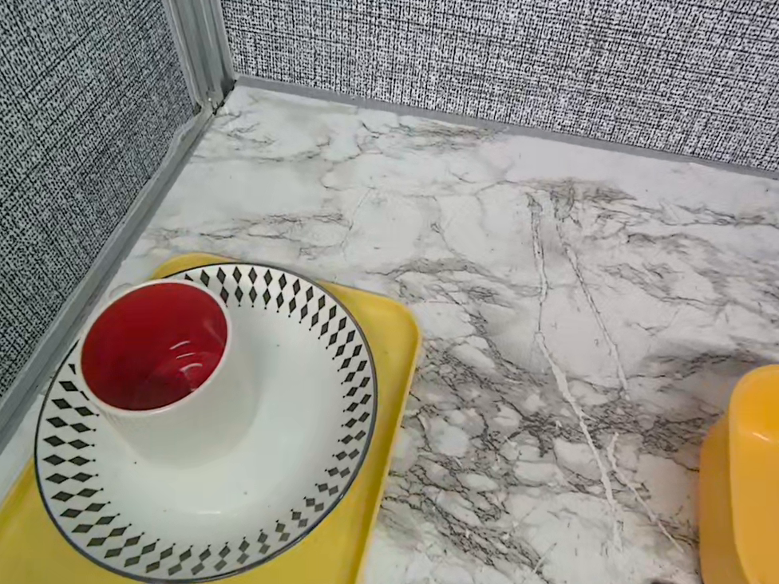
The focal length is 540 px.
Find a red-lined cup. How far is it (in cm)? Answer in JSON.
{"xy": [166, 365], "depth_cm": 33.8}
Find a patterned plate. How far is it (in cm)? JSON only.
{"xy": [160, 521], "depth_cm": 31.0}
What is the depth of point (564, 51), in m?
0.529
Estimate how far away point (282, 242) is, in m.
0.448
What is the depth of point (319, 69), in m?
0.582
